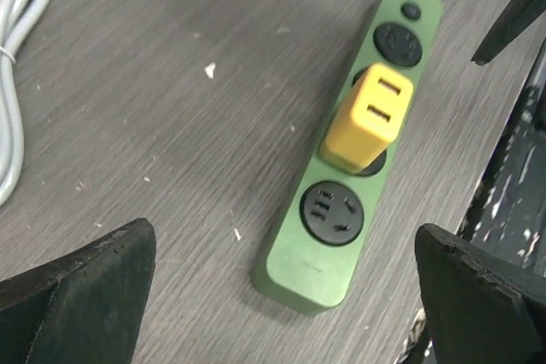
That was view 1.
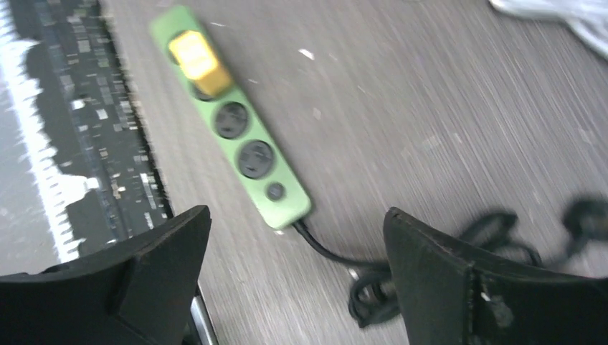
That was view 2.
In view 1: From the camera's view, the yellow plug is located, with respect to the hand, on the right.
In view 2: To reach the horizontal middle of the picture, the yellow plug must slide right.
